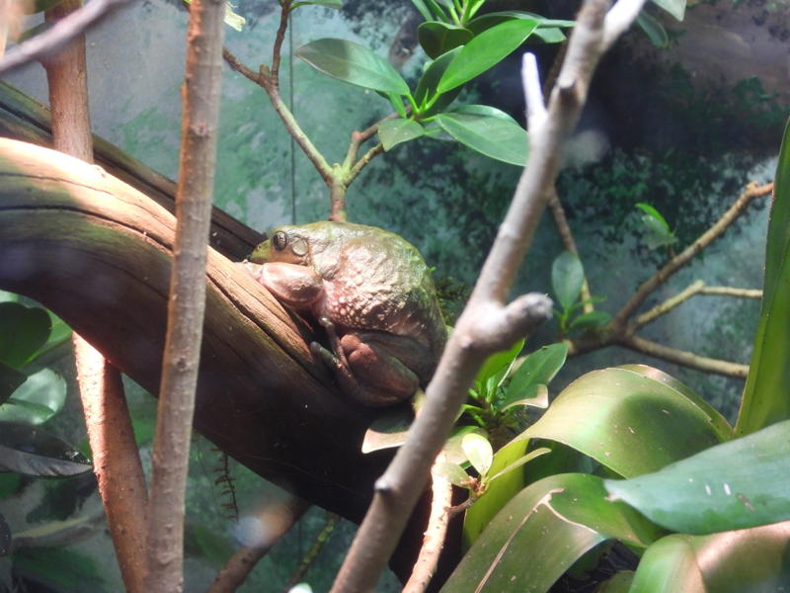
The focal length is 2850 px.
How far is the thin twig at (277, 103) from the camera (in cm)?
157.0
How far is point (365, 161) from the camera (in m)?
1.557
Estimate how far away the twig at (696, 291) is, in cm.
168.0
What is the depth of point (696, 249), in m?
1.692
